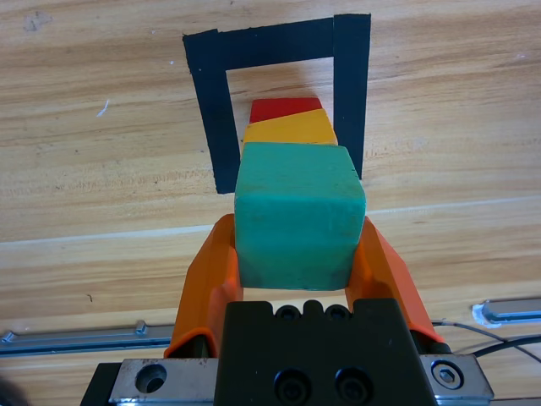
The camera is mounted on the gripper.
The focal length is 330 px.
Tell me the distance between the camera and the tape seen at (212,127). Roughly 21.1 cm.
How far is the green cube seen at (297,216) from where the picture was taken? 10.2 cm from the camera.
is pixel (66,85) behind pixel (68,375) depth-wise no
Which lies at a shorter distance from the camera: pixel (168,19) or pixel (397,388)? Pixel (397,388) is nearer.
I'd like the distance from the camera to pixel (357,193). 10.1 cm.
Distance from camera to pixel (153,104): does it exceed 10 cm? yes
At what distance from the camera does pixel (314,224) appear? About 10.3 cm from the camera.
In three-dimensional space, how far apart are the tape seen at (212,127) and the green cube seen at (297,216)? 12.9 cm
